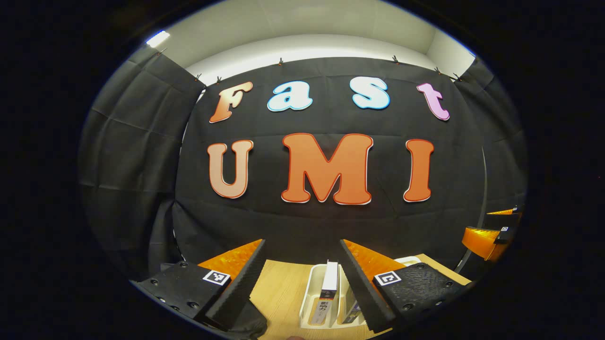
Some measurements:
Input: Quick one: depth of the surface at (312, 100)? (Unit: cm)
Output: 65.3 cm
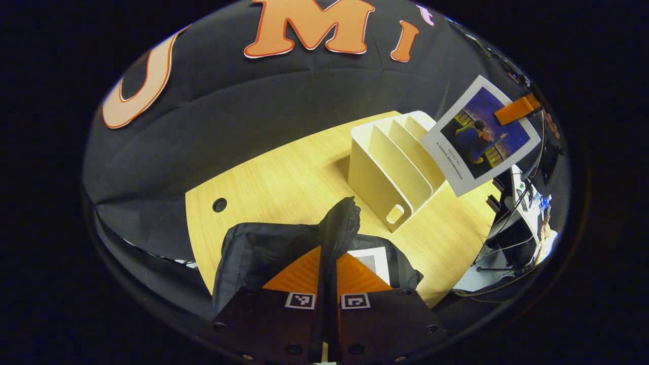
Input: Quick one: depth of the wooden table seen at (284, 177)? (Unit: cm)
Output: 50.3 cm
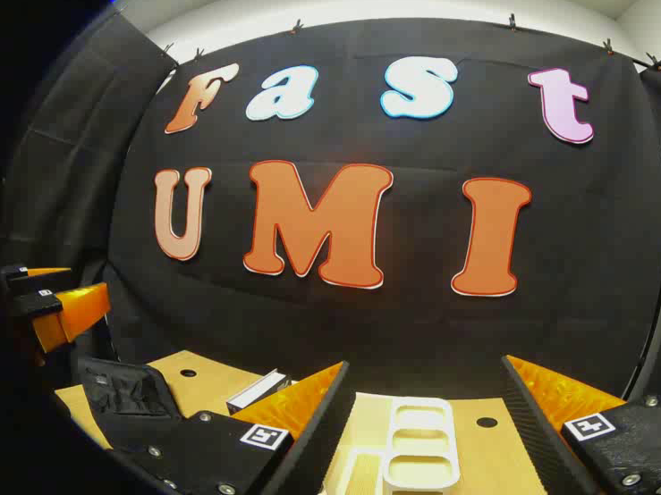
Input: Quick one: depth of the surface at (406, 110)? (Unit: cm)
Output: 61.9 cm
